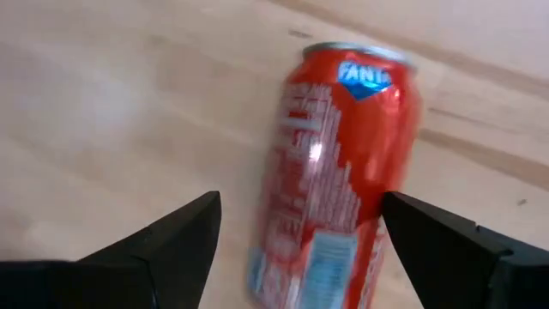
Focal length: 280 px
(1) How far is the red Fanta can near (352,106) displaced sideways from the gripper fingers?
Solution: right: 0.7 inches
(2) wrist view, how much up or down to line the jaws with the red Fanta can near (352,106)?
Solution: up: 1.4 inches
(3) What is the depth gap between the gripper fingertips and the red Fanta can near (352,106), along the approach direction only?
Solution: 0.4 inches
